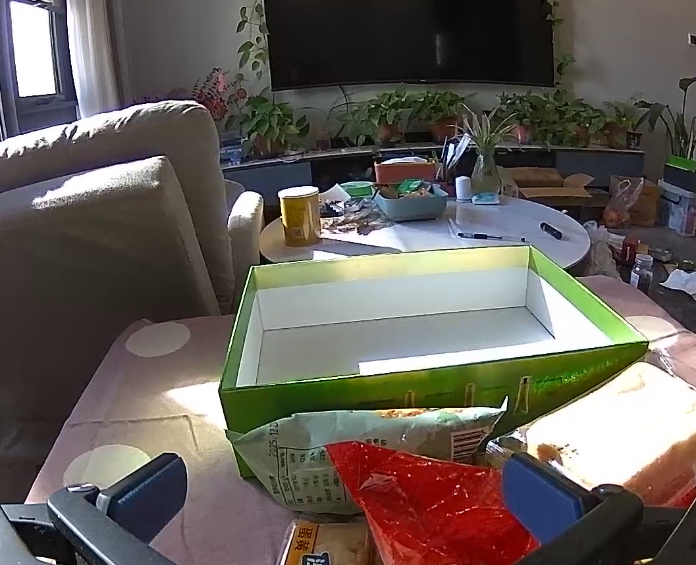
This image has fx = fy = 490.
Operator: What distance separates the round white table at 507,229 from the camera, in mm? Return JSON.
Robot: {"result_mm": 1087}
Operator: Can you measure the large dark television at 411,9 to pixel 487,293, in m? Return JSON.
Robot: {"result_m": 2.414}
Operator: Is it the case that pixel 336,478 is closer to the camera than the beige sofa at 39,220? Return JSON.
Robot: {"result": true}
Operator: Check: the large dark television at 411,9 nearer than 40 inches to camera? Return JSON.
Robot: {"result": false}
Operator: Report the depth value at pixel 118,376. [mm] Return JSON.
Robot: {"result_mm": 420}
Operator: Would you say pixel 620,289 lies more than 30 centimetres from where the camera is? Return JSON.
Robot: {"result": true}
